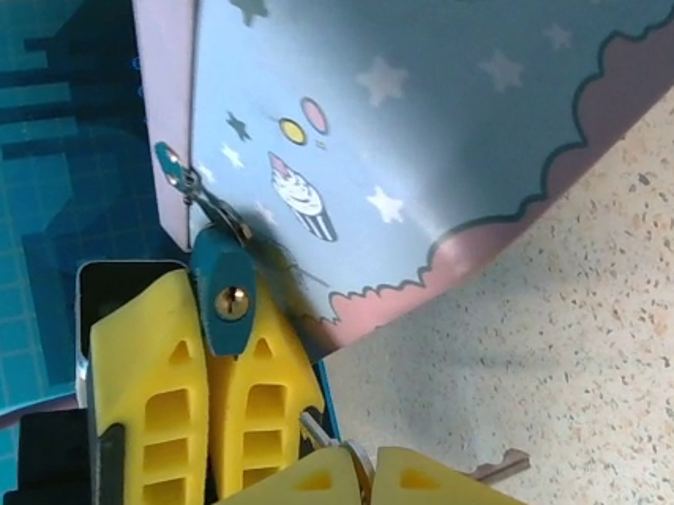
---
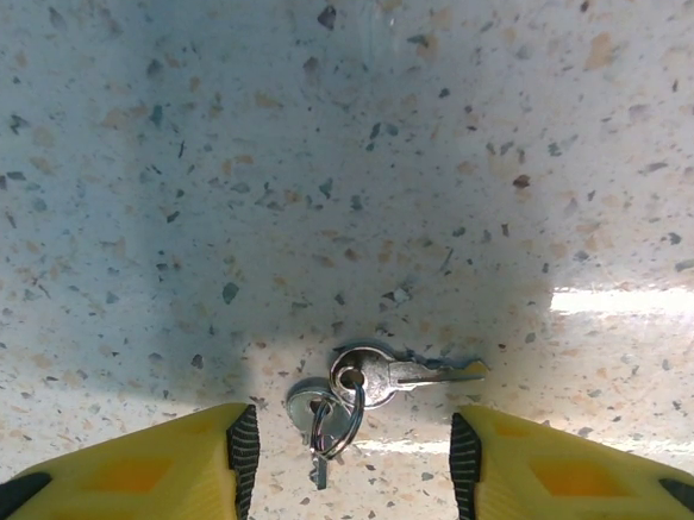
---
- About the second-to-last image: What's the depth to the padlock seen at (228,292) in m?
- ~0.139 meters
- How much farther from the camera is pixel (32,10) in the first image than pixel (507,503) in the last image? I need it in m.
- 0.682 meters
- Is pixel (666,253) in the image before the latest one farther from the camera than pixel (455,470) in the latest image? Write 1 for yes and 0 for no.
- 1
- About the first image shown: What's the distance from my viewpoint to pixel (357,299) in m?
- ~0.120 meters
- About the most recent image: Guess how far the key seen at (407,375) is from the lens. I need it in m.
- ~0.092 meters
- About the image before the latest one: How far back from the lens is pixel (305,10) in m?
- ~0.074 meters
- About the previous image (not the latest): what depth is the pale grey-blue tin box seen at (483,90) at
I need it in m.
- ~0.073 meters
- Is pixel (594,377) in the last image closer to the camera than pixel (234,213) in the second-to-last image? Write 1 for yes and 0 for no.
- 1
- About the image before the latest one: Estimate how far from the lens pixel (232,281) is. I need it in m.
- ~0.137 meters
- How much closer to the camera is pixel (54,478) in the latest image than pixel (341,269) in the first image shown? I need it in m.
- 0.054 meters
